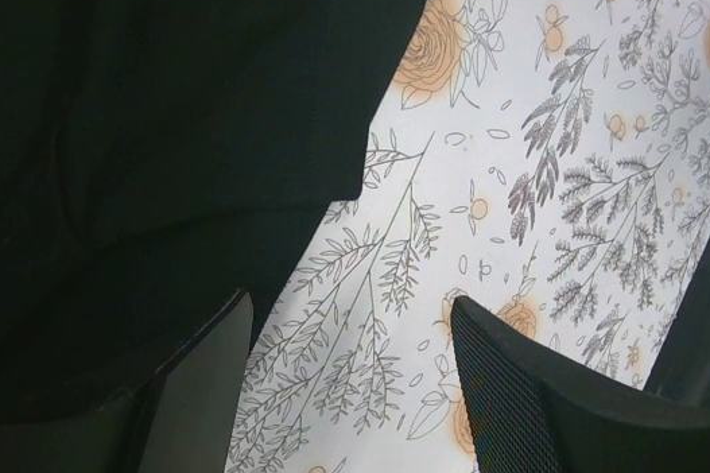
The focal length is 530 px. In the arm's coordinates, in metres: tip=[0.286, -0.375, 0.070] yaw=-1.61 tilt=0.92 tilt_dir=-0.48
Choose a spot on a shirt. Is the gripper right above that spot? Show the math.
Shirt: at (132, 117)
Where the gripper would land: (294, 287)
Gap right in the picture ≈ -0.052 m
Gap up in the picture ≈ 0.053 m
Picture right, in the arm's axes = (cos(yaw), sin(yaw)) = (cos(-1.61), sin(-1.61)) = (-0.039, -0.999)
Picture up, in the arm's axes = (-sin(yaw), cos(yaw)) = (0.999, -0.039)
Move = gap right * picture right + gap up * picture up = -0.052 * (-0.039, -0.999) + 0.053 * (0.999, -0.039) = (0.055, 0.050) m
New position = tip + move = (0.286, -0.375) + (0.055, 0.050) = (0.341, -0.325) m
Length of the move = sqrt(0.055^2 + 0.050^2) = 0.074 m
Lined up (within 0.02 m)? 0.074 >= 0.02, so no
